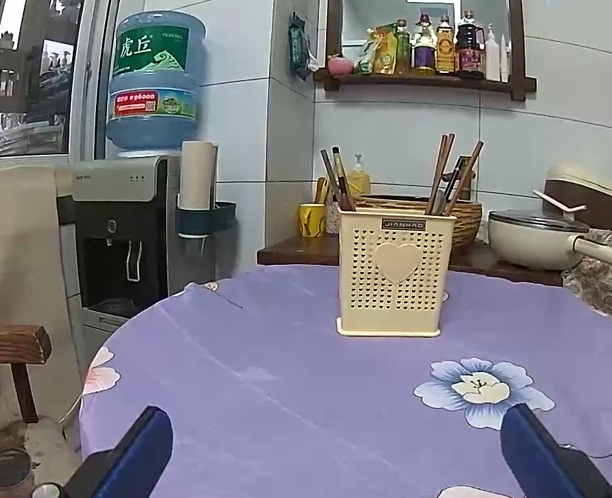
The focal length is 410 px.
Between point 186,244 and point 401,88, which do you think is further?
point 401,88

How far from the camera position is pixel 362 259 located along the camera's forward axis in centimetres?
48.0

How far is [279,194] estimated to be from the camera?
3.969ft

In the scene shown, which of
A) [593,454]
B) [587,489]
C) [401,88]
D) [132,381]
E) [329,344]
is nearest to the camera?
[587,489]

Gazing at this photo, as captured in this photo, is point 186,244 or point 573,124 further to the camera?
point 573,124

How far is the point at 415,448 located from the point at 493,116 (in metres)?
1.29

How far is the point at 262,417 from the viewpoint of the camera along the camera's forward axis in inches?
12.39

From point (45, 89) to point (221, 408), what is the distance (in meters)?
1.15

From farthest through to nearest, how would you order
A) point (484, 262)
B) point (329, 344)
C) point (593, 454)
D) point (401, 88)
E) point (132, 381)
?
point (401, 88) > point (484, 262) > point (329, 344) > point (132, 381) > point (593, 454)

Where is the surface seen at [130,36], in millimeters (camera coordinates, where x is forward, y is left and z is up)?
(901, 469, 569)

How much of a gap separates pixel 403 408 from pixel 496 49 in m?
1.27

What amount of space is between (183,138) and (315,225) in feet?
1.68

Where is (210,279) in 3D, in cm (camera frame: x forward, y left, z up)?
(119.0, 28.7, -8.6)

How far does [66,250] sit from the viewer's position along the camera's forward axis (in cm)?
100.9

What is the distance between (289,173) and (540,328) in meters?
0.93

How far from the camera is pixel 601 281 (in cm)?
79.3

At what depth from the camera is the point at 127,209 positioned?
936 mm

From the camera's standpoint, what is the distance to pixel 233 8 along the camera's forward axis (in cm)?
106.6

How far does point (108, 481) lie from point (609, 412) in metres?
0.39

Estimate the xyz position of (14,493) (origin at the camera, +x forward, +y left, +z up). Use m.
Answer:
(0.287, 0.316, -0.242)

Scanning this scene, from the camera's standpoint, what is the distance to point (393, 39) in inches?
48.64

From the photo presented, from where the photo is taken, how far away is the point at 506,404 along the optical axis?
31.9cm

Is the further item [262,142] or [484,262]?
[262,142]
